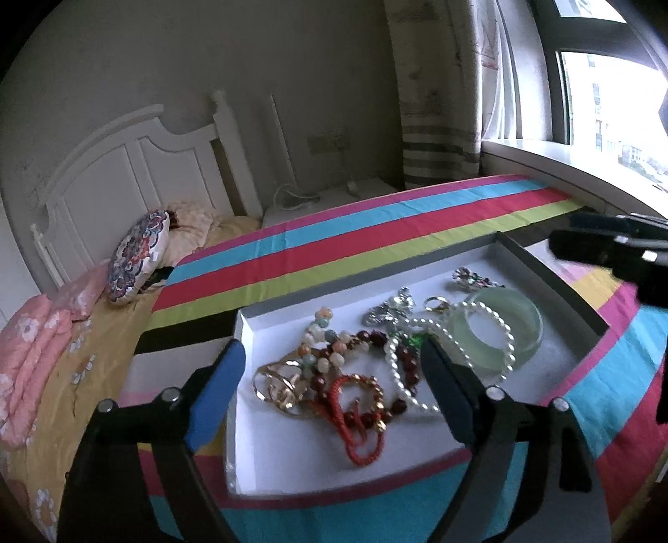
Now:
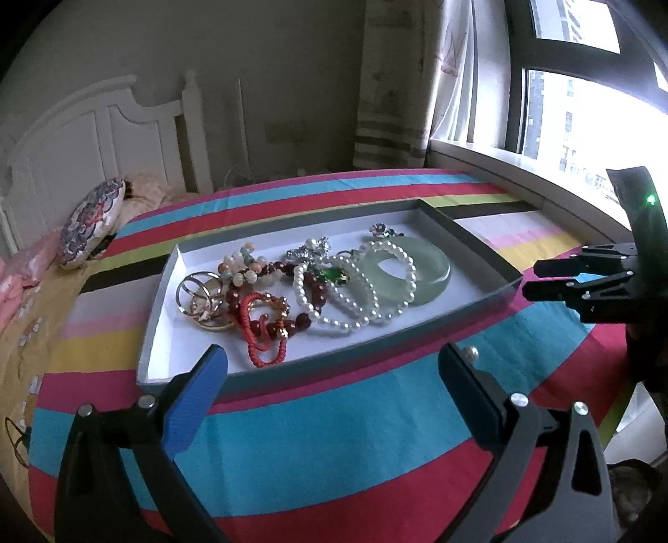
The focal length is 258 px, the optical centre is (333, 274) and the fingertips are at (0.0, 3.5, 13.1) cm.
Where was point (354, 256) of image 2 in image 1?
[444, 317]
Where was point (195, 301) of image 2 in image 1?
[273, 382]
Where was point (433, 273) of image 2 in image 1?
[527, 335]
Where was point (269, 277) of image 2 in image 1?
[354, 352]
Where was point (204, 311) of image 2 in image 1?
[286, 398]
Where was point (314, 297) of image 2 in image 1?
[408, 377]
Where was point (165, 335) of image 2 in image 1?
[246, 426]
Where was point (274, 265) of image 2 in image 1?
[358, 336]
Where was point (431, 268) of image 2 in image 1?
[523, 326]
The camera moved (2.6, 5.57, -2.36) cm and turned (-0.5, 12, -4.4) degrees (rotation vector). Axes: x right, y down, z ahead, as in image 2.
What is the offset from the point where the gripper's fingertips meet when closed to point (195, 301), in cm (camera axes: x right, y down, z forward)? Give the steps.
In image 1: (273, 382)
Lens distortion: too large to triangulate
Estimated depth: about 19.8 cm
Right of the camera: about -11.8 cm
Down from the camera: about 2.3 cm
From the fingertips = (right, down, depth) - fingertips = (-11.8, 2.3, 19.8) - (0.0, 3.5, 13.1) = (-11.8, -1.2, 6.7) cm
If I closed now, would that point be between the fingertips? no
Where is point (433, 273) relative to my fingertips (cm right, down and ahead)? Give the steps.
In image 1: (527, 335)
Lens distortion: too large to triangulate
Estimated depth: about 21.2 cm
Right of the camera: about 8.8 cm
Down from the camera: about 0.0 cm
From the fingertips = (right, down, depth) - fingertips = (8.8, 0.0, 21.2) - (0.0, 3.5, 13.1) = (8.8, -3.5, 8.1) cm
If I closed now, would that point be between the fingertips? no
